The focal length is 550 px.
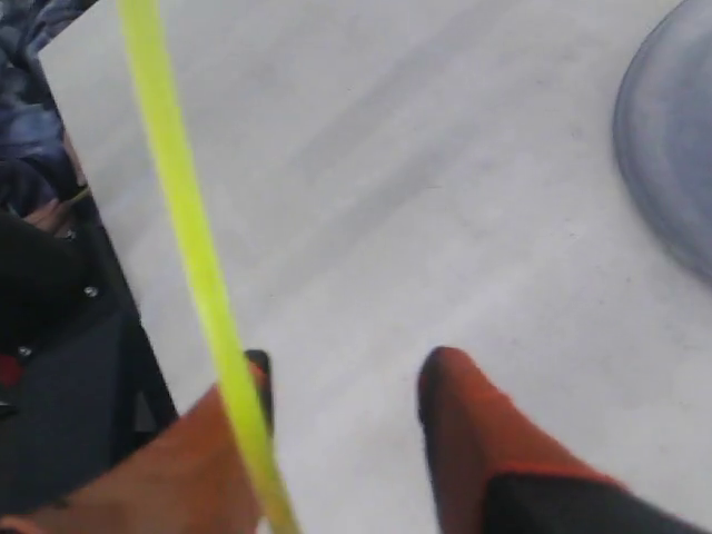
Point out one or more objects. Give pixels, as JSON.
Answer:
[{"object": "stick", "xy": [190, 223]}]

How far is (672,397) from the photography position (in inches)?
9.99

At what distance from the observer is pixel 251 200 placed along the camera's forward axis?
44.0 centimetres

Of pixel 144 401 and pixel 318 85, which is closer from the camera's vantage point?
pixel 144 401

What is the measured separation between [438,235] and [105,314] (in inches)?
10.32

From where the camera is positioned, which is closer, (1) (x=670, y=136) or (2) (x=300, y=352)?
(1) (x=670, y=136)

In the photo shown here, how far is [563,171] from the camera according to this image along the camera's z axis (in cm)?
33.3

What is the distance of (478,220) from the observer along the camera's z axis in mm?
342

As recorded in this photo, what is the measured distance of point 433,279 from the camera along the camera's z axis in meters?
0.336

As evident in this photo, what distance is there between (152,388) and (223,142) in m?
0.216

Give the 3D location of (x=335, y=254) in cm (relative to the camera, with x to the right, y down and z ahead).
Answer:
(-1.3, 0.7, 37.9)

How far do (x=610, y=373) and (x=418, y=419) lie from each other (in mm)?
100

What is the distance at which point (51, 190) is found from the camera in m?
0.861

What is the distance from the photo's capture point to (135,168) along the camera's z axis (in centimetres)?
53.0

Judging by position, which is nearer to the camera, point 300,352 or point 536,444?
point 536,444

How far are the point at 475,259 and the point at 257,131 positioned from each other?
0.795 ft

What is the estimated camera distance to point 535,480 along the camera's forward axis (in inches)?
2.79

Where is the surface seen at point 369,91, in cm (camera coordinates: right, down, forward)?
(1.2, -12.3, 44.2)
